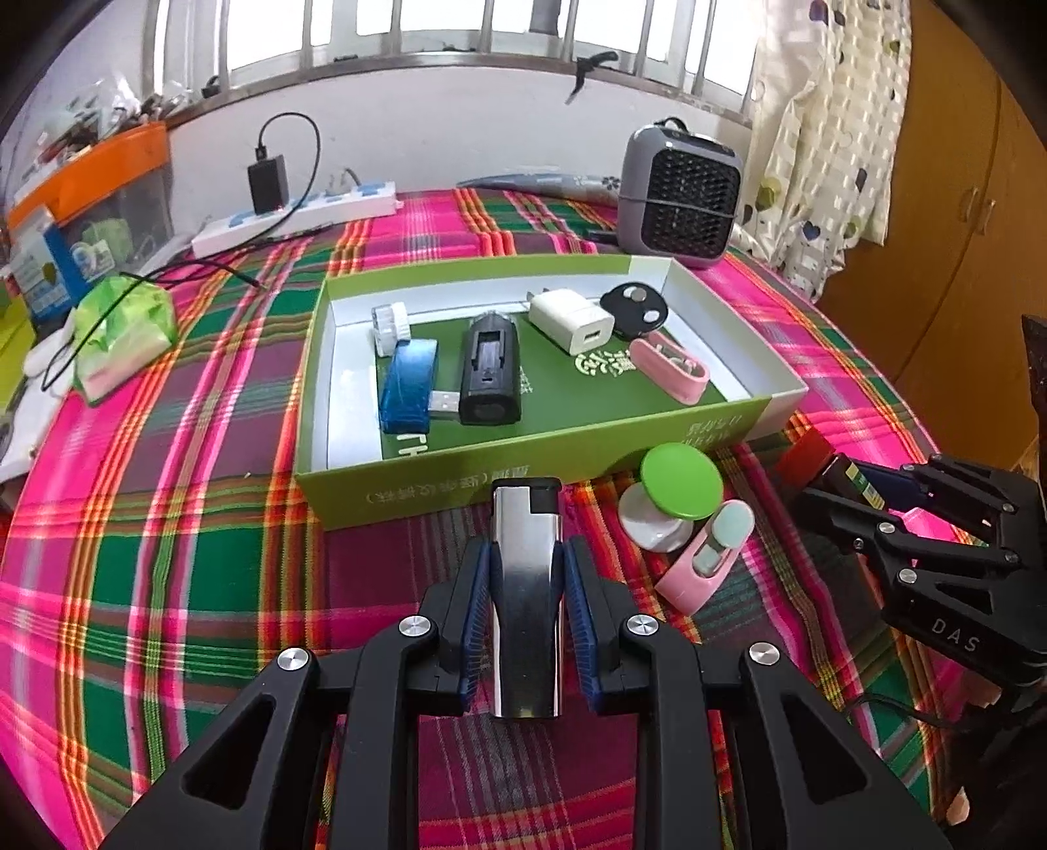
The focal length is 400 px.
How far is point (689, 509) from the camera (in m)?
0.129
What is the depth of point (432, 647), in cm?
7.4
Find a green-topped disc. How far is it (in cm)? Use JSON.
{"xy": [682, 480], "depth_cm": 13.6}
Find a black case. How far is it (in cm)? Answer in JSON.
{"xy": [489, 371], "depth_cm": 17.5}
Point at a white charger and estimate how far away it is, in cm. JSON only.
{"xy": [571, 321], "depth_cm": 20.9}
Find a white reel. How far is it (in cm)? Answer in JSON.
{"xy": [388, 321], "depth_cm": 19.0}
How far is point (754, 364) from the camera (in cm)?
21.0
